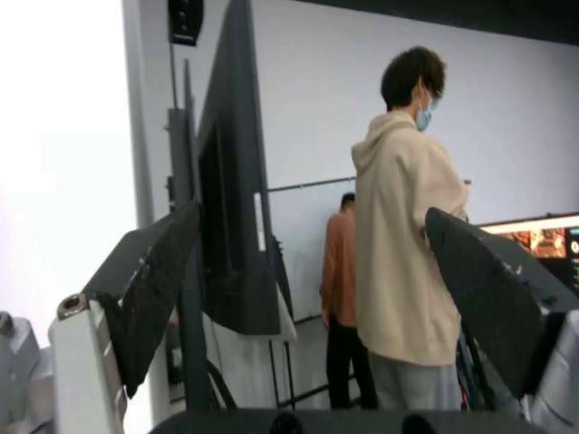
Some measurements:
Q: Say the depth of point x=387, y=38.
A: 3.59 meters
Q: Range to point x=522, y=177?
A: 4.10 meters
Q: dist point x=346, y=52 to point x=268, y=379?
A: 2.77 meters
